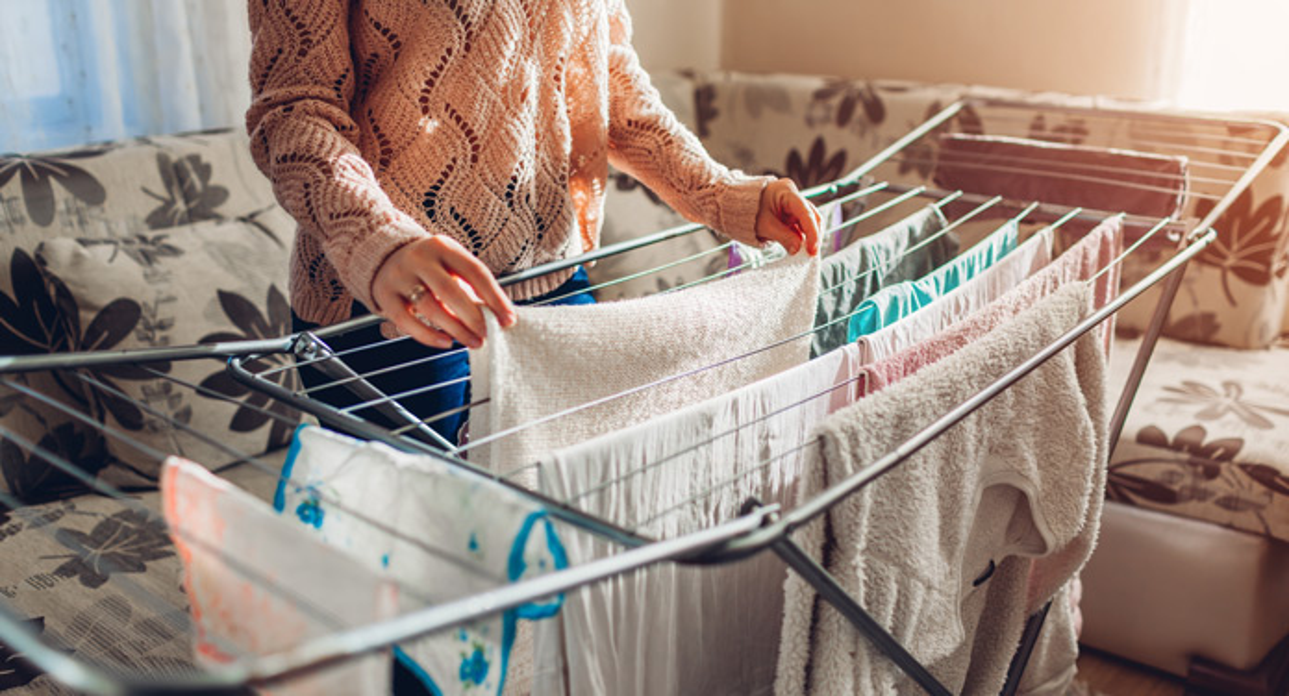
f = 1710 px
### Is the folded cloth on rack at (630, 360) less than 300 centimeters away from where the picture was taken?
yes

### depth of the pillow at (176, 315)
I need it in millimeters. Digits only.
3019

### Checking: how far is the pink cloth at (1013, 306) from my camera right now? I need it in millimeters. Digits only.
2270

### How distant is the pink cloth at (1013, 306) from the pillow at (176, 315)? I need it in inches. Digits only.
59.7

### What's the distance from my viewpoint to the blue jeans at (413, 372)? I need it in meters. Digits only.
2.186

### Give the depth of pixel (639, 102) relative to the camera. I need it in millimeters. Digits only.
2337

